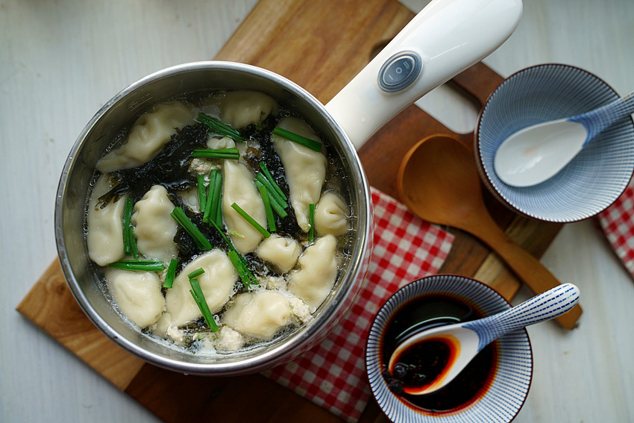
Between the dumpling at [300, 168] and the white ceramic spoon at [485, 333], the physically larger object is the white ceramic spoon.
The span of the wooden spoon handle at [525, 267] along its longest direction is 9cm.
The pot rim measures 18cm across.
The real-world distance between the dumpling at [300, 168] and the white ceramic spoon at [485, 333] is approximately 16cm.
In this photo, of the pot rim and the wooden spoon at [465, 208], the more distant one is the wooden spoon.
